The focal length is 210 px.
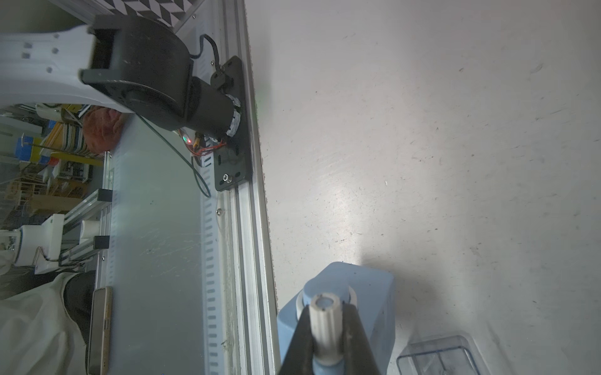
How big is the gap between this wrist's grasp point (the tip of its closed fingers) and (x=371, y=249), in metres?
0.116

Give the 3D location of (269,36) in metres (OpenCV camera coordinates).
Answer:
(-0.058, -0.214, 0.308)

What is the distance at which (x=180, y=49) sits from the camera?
21.6 cm

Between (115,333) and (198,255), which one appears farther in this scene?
(115,333)

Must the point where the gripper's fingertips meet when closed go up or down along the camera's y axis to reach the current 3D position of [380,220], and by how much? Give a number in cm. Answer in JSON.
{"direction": "up", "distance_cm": 2.6}

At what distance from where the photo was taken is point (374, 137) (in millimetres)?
210

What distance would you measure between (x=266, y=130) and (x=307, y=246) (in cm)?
15.4

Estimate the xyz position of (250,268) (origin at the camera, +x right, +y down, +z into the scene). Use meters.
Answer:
(-0.073, 0.090, 0.264)

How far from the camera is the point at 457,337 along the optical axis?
0.158m

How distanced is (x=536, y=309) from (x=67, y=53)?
0.429 m

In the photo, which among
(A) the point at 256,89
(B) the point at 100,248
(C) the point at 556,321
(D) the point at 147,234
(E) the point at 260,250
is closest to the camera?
(C) the point at 556,321

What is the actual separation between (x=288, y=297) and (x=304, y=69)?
0.847 feet

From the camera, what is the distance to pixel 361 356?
64 mm

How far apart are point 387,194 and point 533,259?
105 mm

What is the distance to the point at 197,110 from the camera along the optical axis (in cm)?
24.4

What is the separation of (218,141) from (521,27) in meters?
0.331

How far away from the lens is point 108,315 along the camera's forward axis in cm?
41.9

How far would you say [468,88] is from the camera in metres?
0.177

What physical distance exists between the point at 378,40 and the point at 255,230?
9.70 inches

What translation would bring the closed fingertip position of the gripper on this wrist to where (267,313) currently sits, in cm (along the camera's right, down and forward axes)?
(-5.2, 8.0, 14.8)

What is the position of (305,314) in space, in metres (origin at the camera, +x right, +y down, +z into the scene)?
(-0.001, 0.046, 0.084)

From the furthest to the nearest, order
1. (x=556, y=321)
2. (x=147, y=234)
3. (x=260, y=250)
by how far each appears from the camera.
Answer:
1. (x=147, y=234)
2. (x=260, y=250)
3. (x=556, y=321)

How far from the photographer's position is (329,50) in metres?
0.253

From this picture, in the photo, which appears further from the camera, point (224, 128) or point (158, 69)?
point (224, 128)

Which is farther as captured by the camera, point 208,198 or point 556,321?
point 208,198

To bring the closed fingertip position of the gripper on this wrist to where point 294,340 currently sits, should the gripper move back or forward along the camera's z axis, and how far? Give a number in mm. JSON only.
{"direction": "back", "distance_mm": 22}

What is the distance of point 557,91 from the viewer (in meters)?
0.150
